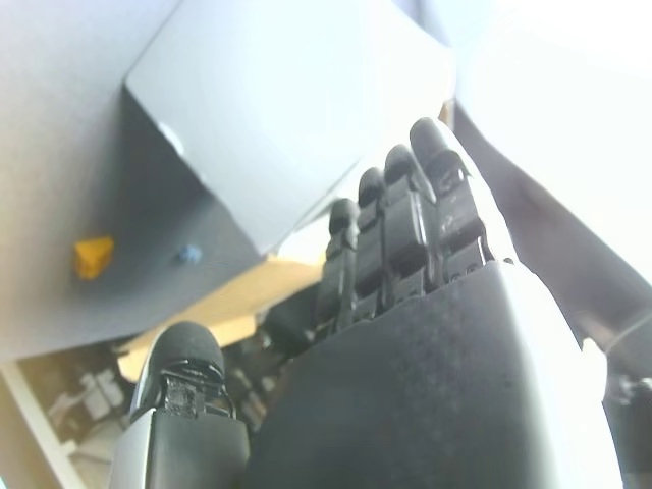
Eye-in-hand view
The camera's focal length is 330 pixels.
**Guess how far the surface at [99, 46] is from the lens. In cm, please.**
It's roughly 20.4 cm from the lens.

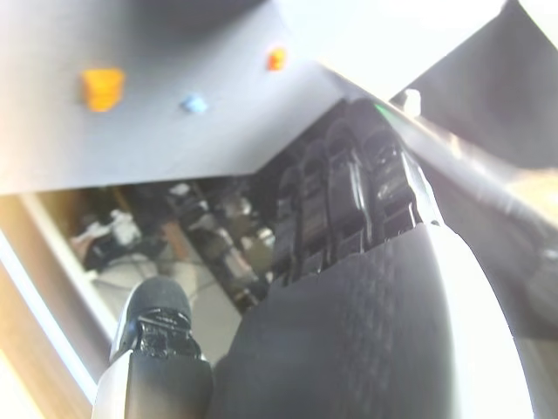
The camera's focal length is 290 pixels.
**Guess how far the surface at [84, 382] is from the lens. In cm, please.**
It's roughly 44.4 cm from the lens.

